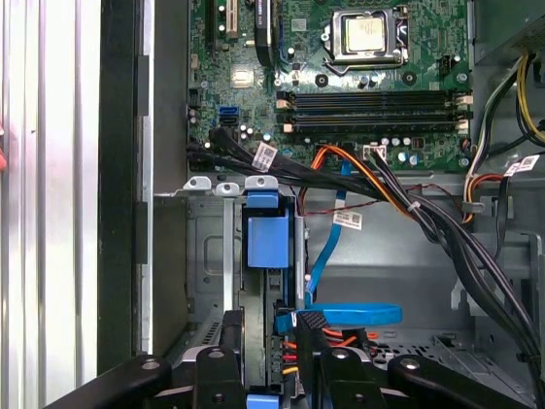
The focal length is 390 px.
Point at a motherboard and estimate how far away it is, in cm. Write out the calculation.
Pixel: (333, 44)
Edge pixels: (189, 57), (468, 57)
Size in the image = 468 - 189 = 279 px
Actual size ≈ 24.5 cm
Distance = focal length × actual size / size in the image = 390 × 24.5 / 279 = 34.2 cm
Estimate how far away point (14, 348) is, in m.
0.386
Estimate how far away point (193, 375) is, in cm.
10.6
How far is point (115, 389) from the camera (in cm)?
9.3
